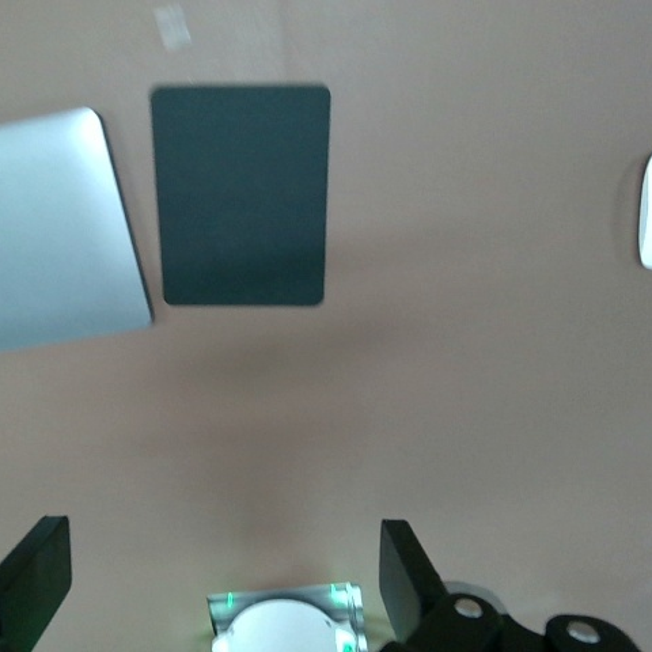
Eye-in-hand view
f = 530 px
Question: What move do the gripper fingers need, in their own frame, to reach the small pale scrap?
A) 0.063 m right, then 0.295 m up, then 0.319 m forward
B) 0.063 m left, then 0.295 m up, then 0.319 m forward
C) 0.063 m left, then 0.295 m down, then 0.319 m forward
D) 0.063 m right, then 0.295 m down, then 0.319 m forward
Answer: B) 0.063 m left, then 0.295 m up, then 0.319 m forward

